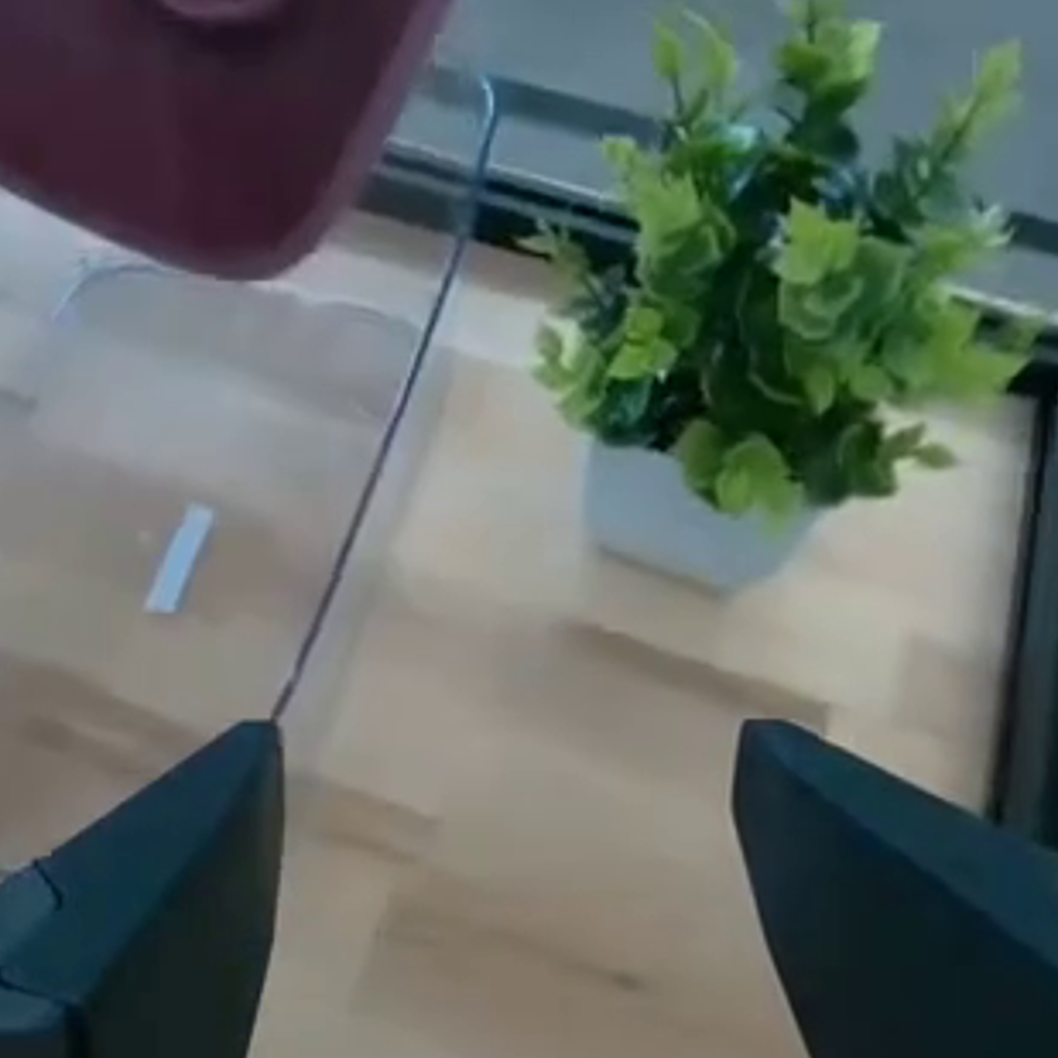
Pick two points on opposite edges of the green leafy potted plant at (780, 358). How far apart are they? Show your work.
Real span: about 12.5 cm
Edges: (771, 81), (788, 553)
Apparent span = sqrt((788 - 771)^2 + (553 - 81)^2) = 472 px
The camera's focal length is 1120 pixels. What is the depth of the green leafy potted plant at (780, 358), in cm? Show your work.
Depth = focal length * real span / apparent span = 1120 * 12.5 / 472 = 29.7 cm
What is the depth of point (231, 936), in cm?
8.2
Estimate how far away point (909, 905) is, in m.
0.078
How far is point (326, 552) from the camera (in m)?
0.362
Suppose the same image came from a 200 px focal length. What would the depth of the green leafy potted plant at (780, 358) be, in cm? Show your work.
Depth = focal length * real span / apparent span = 200 * 12.5 / 472 = 5.3 cm
